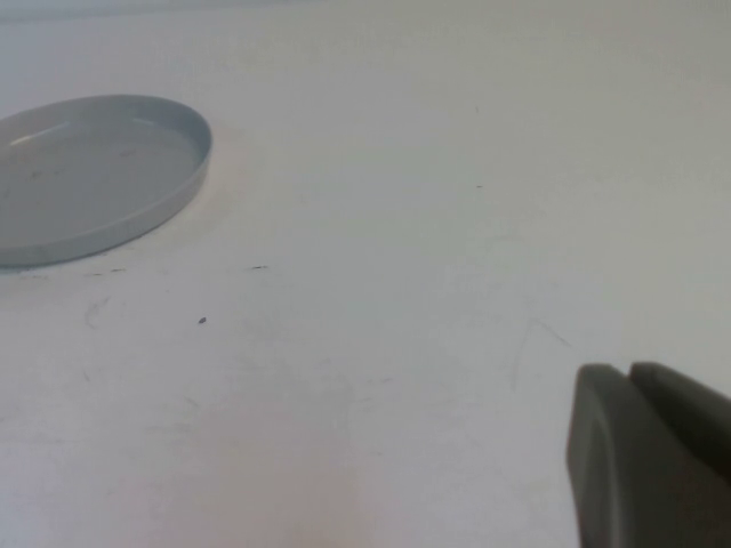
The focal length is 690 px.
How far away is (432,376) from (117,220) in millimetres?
207

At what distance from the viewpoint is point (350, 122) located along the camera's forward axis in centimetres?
51.4

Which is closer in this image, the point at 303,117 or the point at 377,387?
the point at 377,387

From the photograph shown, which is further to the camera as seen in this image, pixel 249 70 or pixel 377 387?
pixel 249 70

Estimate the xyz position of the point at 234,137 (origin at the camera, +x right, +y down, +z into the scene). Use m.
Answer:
(-0.094, -0.110, 0.506)

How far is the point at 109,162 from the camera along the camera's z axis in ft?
1.583

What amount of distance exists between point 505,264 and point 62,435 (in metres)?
0.232

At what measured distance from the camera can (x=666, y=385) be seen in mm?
106

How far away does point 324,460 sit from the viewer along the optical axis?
283 mm

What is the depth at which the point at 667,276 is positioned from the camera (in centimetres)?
35.9

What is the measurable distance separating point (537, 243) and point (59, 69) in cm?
47.4

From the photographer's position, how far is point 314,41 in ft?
2.107

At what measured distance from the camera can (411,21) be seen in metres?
0.670

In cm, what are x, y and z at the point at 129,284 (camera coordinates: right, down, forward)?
(-12.7, -0.2, 38.0)

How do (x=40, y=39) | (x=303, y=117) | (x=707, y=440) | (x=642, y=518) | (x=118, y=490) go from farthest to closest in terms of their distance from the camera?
(x=40, y=39) > (x=303, y=117) > (x=118, y=490) > (x=707, y=440) > (x=642, y=518)

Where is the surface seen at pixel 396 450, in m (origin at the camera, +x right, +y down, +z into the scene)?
(0.014, 0.066, 0.285)

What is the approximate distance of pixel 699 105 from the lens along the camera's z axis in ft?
1.647

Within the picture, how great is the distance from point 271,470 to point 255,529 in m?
0.026

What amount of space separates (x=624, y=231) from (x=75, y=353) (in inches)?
11.73

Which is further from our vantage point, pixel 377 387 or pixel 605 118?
pixel 605 118

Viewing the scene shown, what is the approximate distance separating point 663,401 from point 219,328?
0.896ft

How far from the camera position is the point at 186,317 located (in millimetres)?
355

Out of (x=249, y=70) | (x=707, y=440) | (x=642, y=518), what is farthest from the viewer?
(x=249, y=70)
